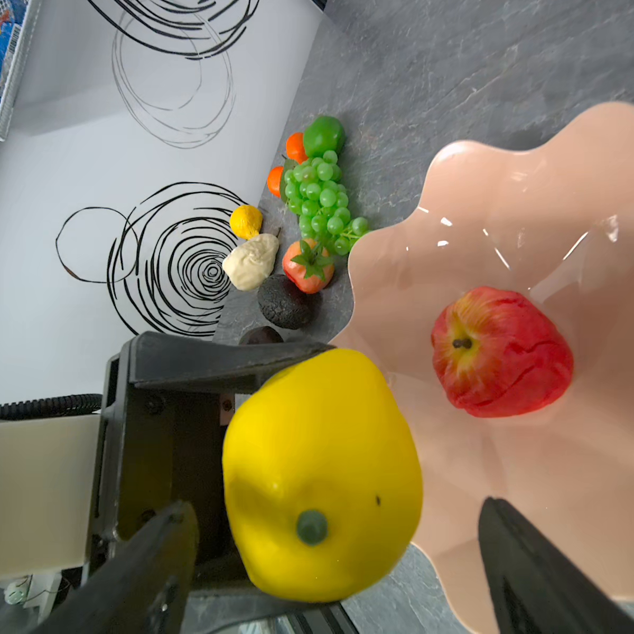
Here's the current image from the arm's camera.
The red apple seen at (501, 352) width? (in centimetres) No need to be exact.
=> 7 cm
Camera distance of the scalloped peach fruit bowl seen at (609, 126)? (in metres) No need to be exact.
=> 0.17 m
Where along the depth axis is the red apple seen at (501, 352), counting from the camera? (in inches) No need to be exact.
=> 7 in
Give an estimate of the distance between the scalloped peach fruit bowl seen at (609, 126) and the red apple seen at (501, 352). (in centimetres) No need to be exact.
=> 11 cm
